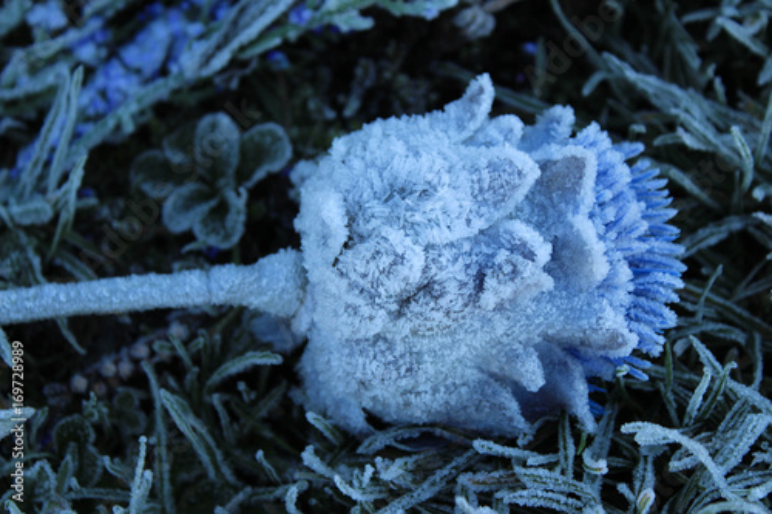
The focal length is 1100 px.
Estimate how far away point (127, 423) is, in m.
0.190
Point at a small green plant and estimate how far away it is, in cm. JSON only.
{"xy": [210, 175], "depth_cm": 20.8}
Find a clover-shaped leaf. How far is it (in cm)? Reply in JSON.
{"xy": [216, 147], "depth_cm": 20.8}
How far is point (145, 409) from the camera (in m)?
0.194
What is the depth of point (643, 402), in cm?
18.6
